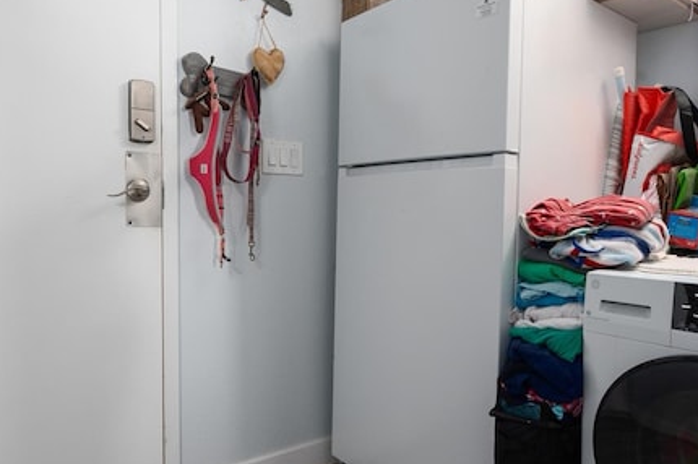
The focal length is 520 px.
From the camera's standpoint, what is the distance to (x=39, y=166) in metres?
1.35

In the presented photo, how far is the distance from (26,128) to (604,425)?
4.97 ft

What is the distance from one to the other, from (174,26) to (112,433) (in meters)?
1.18

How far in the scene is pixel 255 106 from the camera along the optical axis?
1.64m

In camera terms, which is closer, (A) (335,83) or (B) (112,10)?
(B) (112,10)

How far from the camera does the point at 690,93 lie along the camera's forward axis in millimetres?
1652

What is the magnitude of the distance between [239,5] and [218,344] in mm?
1084

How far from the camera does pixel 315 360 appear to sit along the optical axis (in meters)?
1.90

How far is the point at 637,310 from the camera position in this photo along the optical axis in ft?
3.47

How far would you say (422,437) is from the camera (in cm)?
149

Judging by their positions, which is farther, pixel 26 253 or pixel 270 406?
pixel 270 406

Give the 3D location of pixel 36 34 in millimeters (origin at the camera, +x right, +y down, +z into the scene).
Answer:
(-786, -498, 1333)

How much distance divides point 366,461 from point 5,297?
1141 mm

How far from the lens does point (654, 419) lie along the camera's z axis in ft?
3.24

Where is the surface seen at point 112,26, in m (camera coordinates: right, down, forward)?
(-0.64, -0.56, 1.44)

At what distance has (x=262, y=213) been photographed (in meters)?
1.75

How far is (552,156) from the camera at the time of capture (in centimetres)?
140

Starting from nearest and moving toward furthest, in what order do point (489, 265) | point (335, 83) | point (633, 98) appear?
point (489, 265)
point (633, 98)
point (335, 83)

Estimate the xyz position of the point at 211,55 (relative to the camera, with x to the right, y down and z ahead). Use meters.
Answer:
(-0.42, -0.54, 1.61)

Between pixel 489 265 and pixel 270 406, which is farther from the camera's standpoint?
pixel 270 406

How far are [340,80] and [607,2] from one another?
89cm

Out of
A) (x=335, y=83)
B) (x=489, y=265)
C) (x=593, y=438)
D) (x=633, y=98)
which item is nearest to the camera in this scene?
(x=593, y=438)

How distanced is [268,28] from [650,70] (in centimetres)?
131
